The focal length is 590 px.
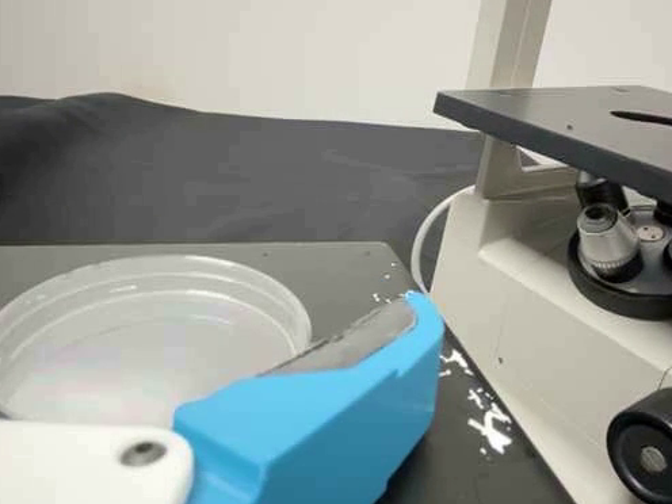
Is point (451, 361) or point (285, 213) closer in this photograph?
point (451, 361)

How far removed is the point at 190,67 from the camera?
3.065 ft

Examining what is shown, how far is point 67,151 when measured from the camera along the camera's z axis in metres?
0.69

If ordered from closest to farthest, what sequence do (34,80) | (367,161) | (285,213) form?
(285,213)
(367,161)
(34,80)

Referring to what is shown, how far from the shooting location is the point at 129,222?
550 millimetres

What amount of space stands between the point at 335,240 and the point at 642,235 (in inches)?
11.93

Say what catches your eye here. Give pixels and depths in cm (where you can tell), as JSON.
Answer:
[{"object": "clear round petri dish", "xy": [129, 339]}, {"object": "raised black platform", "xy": [346, 273], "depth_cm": 24.0}]

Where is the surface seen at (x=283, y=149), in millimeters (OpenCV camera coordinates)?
(-70, -139, 797)

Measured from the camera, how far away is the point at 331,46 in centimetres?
92.5

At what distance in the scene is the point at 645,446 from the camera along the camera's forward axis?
9.07 inches

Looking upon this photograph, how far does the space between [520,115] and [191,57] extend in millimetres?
768

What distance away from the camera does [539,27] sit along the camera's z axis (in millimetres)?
362

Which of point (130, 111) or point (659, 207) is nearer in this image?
point (659, 207)

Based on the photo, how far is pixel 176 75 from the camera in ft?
3.08

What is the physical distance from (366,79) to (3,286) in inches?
31.74

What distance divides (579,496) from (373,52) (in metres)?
0.78

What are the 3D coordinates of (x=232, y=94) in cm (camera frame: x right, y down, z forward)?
(-16.6, -25.5, 95.3)

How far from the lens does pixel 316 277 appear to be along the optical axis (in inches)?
9.20
